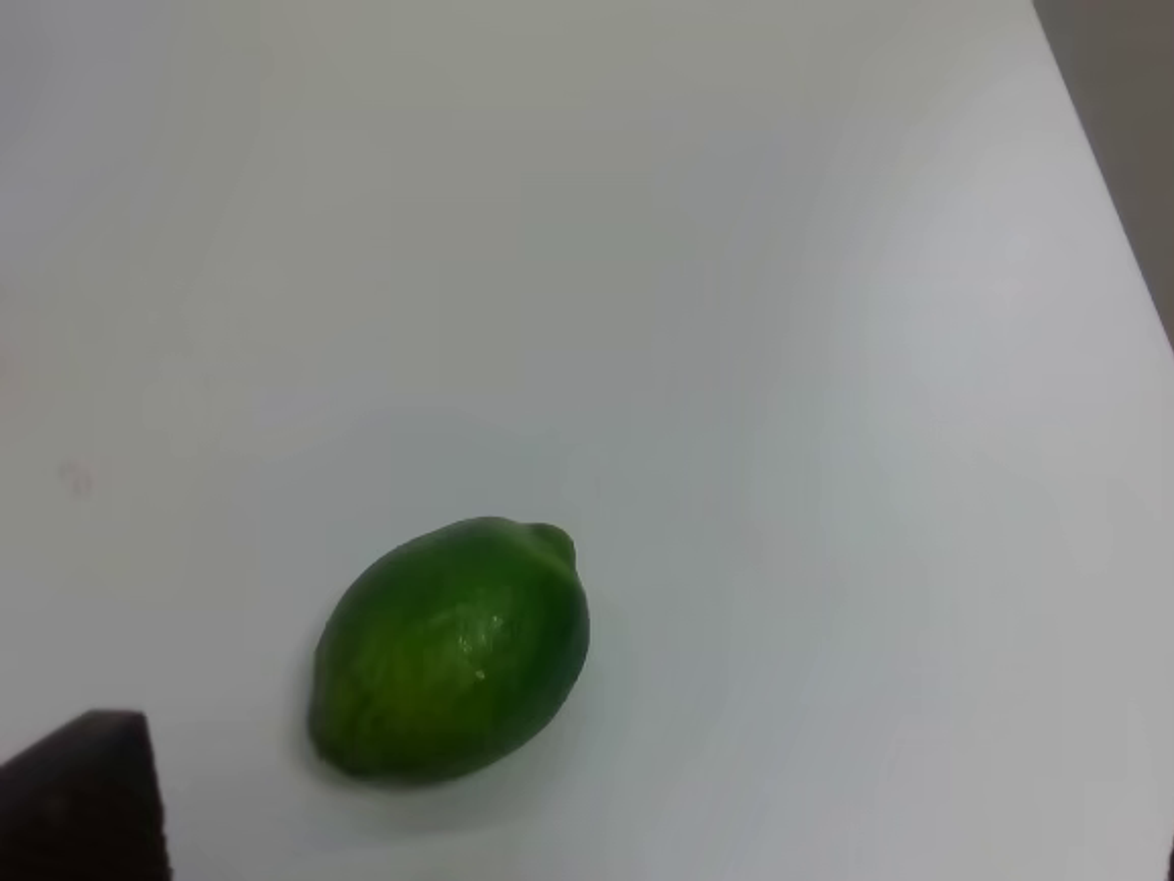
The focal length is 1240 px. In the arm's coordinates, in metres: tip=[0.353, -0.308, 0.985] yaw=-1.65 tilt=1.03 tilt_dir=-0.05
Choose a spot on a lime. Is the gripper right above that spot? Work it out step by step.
Lime: pixel (452, 648)
Going straight down, the gripper lands: below the image
Error right in the image ~ -0.060 m
Error up in the image ~ 0.118 m
Image right, in the arm's axes = (cos(yaw), sin(yaw)) = (cos(-1.65), sin(-1.65)) = (-0.079, -0.997)
Image up, in the arm's axes = (-sin(yaw), cos(yaw)) = (0.997, -0.079)
Move = error right * image right + error up * image up = -0.060 * (-0.079, -0.997) + 0.118 * (0.997, -0.079) = (0.122, 0.050) m
New position = tip + move = (0.353, -0.308) + (0.122, 0.050) = (0.475, -0.258) m
Distance to move = sqrt(0.122**2 + 0.050**2) = 0.132 m
Lined up (within 0.02 m)? 0.132 >= 0.02, so no
